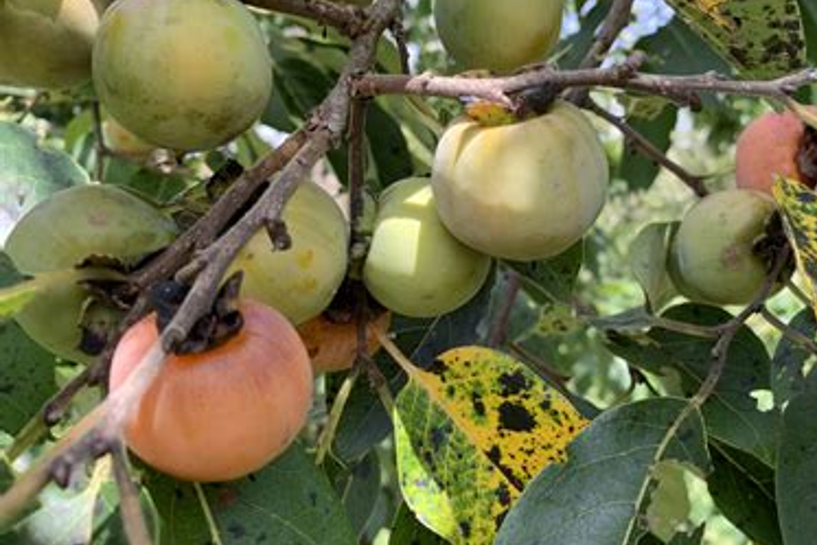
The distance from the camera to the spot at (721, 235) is 511 mm.
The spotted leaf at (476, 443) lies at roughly 451 mm from the camera.
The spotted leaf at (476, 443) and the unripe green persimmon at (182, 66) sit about 115 mm from each other.
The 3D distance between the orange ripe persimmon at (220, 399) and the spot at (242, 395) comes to 5 mm.
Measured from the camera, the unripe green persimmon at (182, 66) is 430 mm away.
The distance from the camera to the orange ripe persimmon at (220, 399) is 378 mm.
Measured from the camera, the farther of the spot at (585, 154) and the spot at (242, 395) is the spot at (585, 154).
